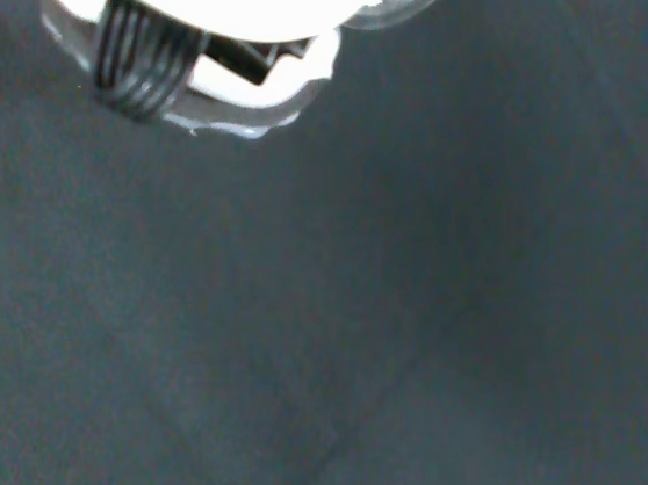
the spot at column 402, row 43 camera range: 43.2cm
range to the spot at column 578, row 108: 51.7cm
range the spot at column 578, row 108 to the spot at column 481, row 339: 20.0cm
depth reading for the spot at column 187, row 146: 34.6cm
